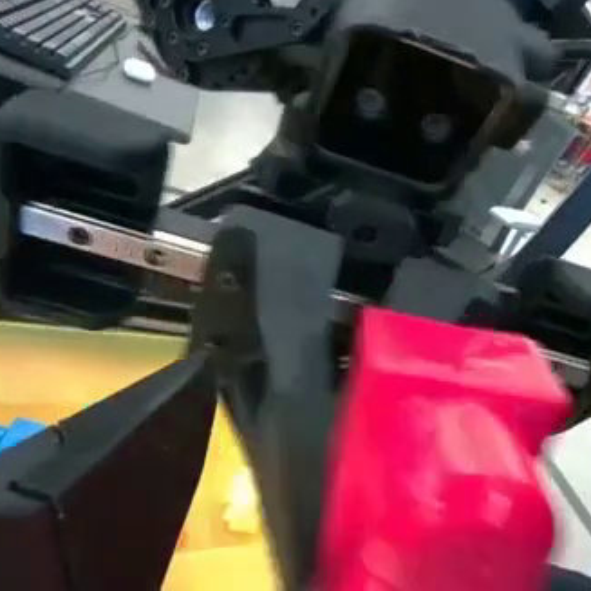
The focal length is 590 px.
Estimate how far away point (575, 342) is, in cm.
17.9
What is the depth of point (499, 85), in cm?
14.1
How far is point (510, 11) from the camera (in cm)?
15.4
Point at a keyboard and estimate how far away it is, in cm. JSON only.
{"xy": [42, 17], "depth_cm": 88.4}
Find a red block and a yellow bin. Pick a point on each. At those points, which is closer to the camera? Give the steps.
Red block: pixel (443, 450), depth ≈ 7.9 cm
Yellow bin: pixel (8, 391), depth ≈ 42.7 cm
Compare the depths: 7.9 < 42.7
Answer: red block
